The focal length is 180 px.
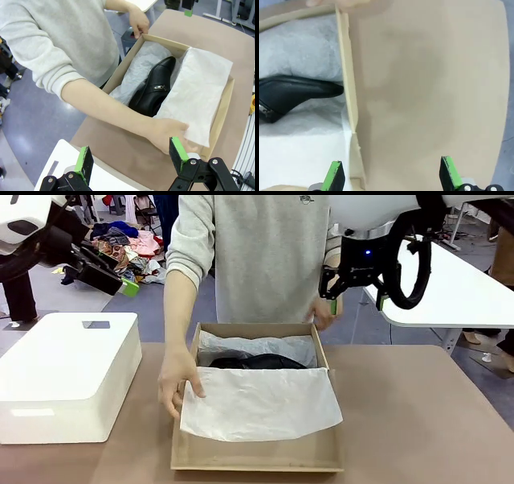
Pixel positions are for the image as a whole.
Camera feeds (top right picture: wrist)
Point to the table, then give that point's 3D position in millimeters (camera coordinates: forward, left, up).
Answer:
[428,82], at (405, -95, 31)

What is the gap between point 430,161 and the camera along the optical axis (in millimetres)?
449

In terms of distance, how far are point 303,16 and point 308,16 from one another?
10 mm

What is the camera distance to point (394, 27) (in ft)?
1.225

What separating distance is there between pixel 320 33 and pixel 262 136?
0.211 meters

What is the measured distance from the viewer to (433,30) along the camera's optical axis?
38.3cm

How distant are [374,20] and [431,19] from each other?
12.9 centimetres

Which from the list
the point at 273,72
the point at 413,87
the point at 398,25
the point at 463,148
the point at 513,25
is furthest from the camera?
the point at 513,25

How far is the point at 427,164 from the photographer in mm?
450

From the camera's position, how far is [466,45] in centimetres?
39.8

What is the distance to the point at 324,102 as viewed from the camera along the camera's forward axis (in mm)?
344

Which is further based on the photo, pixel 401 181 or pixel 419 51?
pixel 401 181

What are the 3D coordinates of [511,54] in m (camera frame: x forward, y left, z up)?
(1.352, -1.152, 0.388)

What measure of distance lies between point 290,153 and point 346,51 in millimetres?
223

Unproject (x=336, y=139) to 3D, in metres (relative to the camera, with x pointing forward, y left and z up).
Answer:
(0.287, 0.083, -0.074)

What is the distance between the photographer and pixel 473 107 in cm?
43.2

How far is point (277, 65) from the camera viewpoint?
269 millimetres

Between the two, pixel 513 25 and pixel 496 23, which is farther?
pixel 513 25
